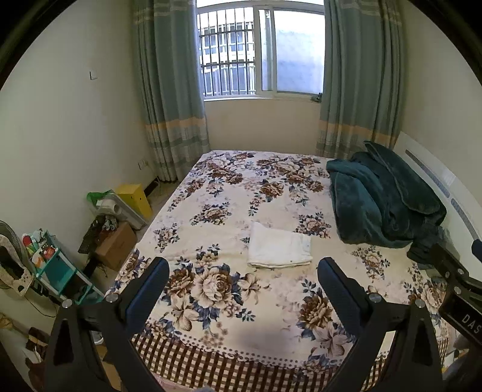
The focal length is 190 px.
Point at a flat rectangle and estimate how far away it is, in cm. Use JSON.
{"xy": [280, 249], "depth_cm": 75.6}
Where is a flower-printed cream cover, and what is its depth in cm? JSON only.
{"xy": [229, 192], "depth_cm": 111.0}
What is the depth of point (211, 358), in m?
0.434
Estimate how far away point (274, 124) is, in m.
1.563
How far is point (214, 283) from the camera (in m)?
0.662
